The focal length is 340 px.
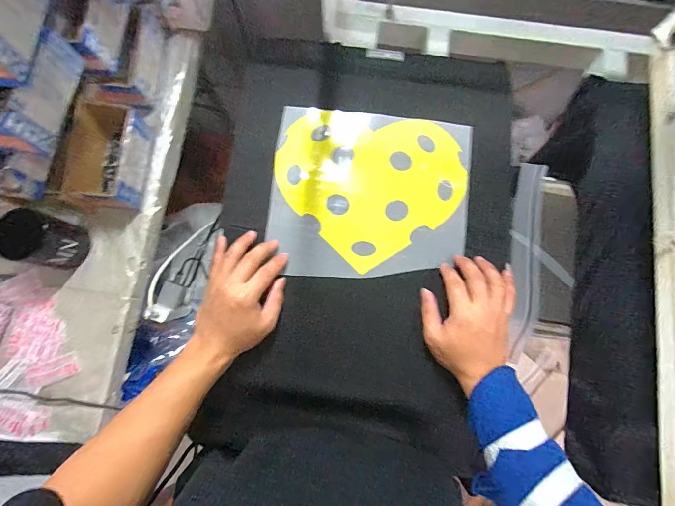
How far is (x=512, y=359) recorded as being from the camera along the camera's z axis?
58.6 centimetres

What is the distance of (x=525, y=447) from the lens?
34.2 cm

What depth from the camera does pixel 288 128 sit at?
0.494 metres

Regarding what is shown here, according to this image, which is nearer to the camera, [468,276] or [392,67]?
[468,276]

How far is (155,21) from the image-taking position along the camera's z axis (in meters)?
0.618

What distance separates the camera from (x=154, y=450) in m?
0.350

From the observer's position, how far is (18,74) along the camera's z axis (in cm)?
37.6

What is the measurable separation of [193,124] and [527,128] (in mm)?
976

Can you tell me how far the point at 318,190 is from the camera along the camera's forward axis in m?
0.481

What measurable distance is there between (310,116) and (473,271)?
1.033ft

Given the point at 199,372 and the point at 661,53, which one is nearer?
the point at 199,372

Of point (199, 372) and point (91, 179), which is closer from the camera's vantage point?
point (199, 372)

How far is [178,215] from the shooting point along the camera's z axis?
0.806m

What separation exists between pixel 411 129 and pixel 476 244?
0.626 ft

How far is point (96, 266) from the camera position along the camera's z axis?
597 mm

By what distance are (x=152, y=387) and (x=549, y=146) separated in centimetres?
76.5

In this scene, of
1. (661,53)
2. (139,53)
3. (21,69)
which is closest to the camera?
(21,69)

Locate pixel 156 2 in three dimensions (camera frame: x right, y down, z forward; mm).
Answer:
(-325, -449, 610)

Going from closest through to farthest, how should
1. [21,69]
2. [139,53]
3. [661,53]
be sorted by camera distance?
[21,69] < [661,53] < [139,53]

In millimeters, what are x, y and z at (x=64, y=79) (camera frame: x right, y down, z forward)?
(-363, -230, 452)

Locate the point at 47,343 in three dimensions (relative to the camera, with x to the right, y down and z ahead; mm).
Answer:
(-491, 154, 577)

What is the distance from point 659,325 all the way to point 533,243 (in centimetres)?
21.0

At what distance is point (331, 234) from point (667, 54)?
1.538 feet
